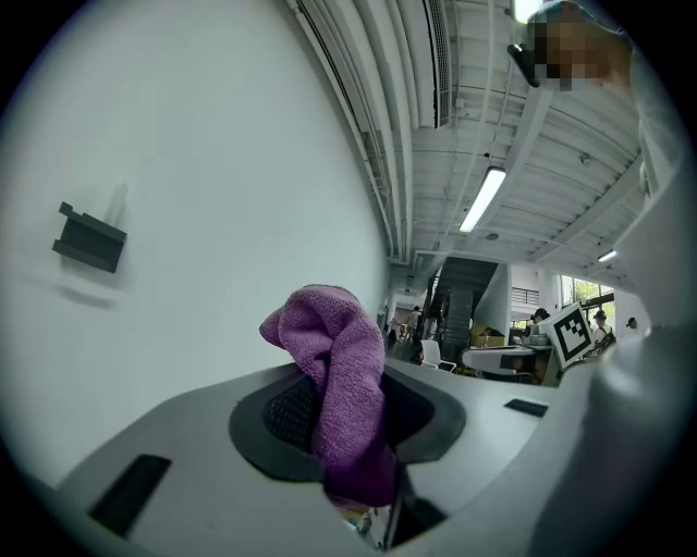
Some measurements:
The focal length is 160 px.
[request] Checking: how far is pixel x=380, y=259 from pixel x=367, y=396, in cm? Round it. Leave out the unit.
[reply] 278
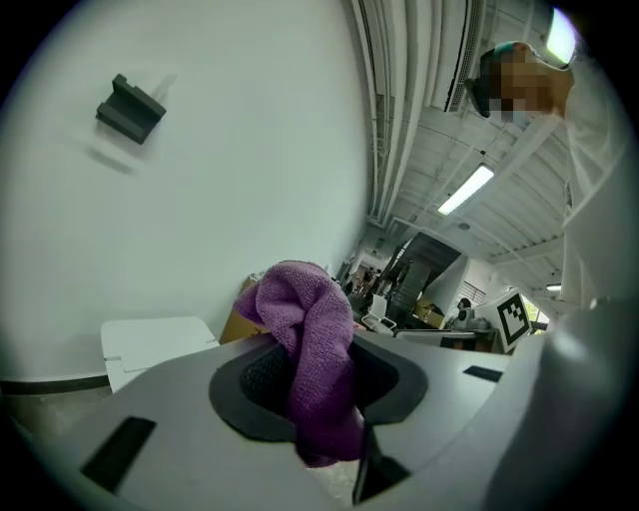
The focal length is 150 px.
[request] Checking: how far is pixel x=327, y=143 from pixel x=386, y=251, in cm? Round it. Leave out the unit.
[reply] 382
